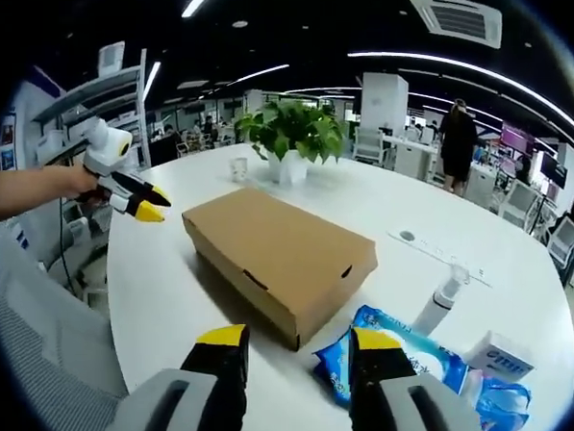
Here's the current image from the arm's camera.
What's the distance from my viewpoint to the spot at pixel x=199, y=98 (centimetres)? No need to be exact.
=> It's roughly 538 centimetres from the lens.
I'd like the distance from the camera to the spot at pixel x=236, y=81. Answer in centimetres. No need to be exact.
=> 510 centimetres, roughly.
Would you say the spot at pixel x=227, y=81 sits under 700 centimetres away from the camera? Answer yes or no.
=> yes
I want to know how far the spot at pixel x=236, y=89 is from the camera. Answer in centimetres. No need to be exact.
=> Roughly 583 centimetres from the viewpoint.
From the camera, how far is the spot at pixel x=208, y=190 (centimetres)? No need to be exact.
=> Looks like 72 centimetres.
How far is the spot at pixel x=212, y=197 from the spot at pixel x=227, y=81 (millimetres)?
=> Straight line: 6199 millimetres.
